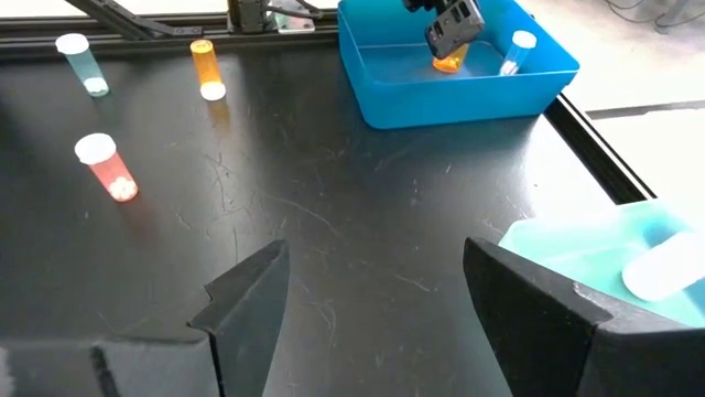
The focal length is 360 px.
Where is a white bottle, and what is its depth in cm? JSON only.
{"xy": [666, 269], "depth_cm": 27.6}
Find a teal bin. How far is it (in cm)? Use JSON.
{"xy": [410, 95], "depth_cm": 37.0}
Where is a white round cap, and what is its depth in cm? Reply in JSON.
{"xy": [96, 148], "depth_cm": 28.3}
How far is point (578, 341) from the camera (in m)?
0.061
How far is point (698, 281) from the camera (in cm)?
29.8
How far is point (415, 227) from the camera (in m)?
0.332
